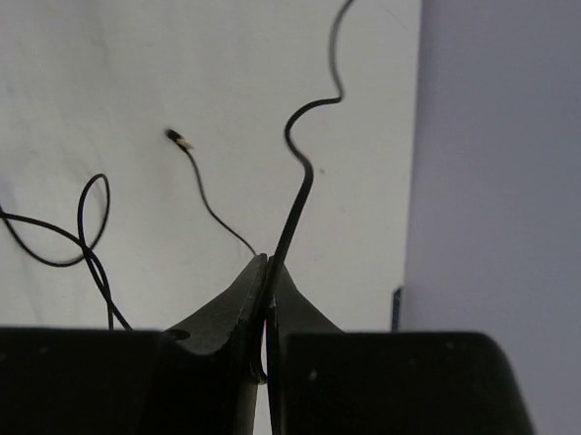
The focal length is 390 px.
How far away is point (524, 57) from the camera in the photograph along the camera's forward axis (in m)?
0.477

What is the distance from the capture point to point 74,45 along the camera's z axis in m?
0.243

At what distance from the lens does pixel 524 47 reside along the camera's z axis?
1.553ft

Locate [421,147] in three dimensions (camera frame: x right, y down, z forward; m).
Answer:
(0.205, -0.110, 0.606)

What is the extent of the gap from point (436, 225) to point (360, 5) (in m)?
0.359

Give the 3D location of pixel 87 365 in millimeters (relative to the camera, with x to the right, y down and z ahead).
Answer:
(-17, 13, 32)

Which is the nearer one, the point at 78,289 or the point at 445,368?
the point at 445,368

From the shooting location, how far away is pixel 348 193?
1.675 ft

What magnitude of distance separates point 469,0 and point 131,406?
0.603 meters

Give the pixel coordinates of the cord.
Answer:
(307,177)

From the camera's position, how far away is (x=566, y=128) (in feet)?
1.544

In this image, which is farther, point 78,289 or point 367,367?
point 78,289

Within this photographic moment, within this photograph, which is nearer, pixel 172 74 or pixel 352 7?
pixel 172 74

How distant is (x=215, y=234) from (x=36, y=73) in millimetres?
189

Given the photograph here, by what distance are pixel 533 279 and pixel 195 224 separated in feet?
1.608

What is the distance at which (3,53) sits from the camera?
0.716ft

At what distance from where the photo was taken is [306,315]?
0.087 metres

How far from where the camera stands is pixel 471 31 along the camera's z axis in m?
0.507
